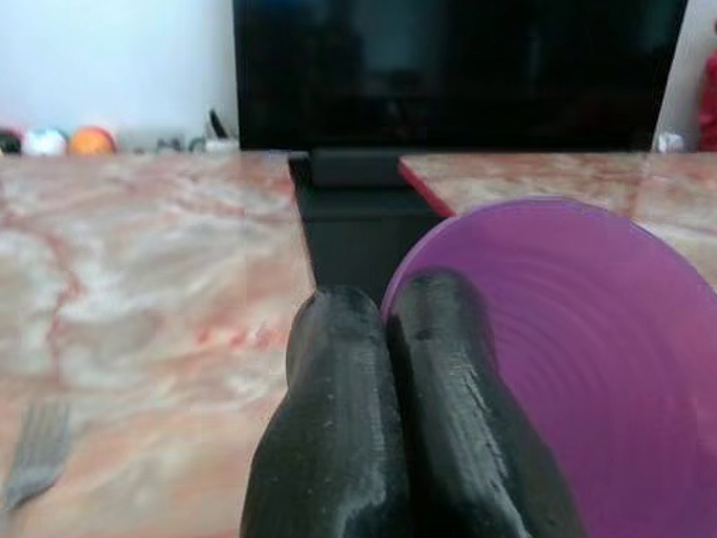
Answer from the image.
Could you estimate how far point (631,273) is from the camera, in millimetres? Somewhere near 125 millimetres.
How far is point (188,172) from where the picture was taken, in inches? Estimated at 30.5 inches.
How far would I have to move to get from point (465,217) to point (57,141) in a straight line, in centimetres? Approximately 138.5 centimetres.
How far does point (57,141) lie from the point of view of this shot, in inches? Roughly 50.3 inches.
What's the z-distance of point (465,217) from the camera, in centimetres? Estimated at 12.1 centimetres.
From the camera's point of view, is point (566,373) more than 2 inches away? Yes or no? Yes
